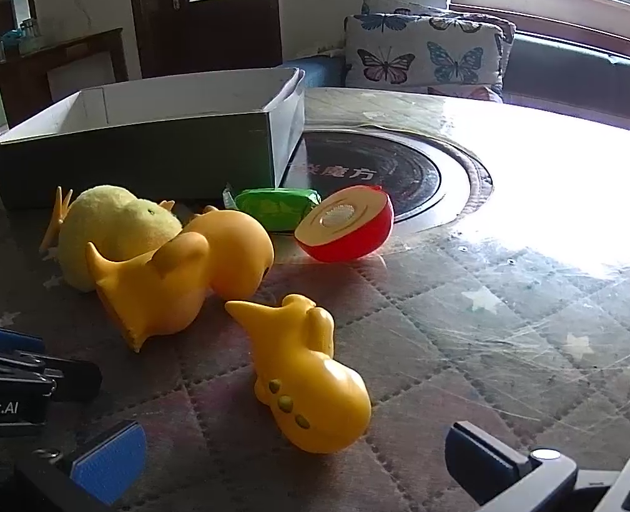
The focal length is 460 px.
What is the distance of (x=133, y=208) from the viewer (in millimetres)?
236

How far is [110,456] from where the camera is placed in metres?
0.09

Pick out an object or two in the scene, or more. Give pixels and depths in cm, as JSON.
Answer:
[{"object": "large orange rubber duck", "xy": [177, 280], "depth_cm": 19.6}, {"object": "plush yellow duck", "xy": [114, 225], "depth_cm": 22.7}, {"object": "dark round hotplate", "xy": [389, 173], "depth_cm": 38.0}, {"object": "grey open box", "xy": [146, 155], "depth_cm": 31.8}, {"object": "green packet", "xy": [273, 206], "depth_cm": 28.8}, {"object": "small orange rubber toy", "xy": [308, 380], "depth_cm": 14.5}]

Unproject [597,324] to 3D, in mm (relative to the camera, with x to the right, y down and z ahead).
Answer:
(146, 31, 206)

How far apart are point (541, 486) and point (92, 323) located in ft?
0.72

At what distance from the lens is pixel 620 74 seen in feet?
4.77

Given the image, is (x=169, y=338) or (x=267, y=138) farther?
(x=267, y=138)

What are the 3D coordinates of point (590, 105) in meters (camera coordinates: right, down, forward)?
(1.085, -0.626, 1.545)

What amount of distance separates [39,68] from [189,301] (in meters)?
2.30

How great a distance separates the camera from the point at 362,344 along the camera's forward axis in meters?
0.20

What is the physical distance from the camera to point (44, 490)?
61 millimetres

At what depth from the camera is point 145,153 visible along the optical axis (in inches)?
12.50

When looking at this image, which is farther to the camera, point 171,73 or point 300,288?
point 171,73

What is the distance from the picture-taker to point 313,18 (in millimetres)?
1918

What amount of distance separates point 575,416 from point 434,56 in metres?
1.59

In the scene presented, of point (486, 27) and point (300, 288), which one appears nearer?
point (300, 288)

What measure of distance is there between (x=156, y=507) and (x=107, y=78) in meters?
2.78

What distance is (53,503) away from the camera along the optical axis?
0.06 m
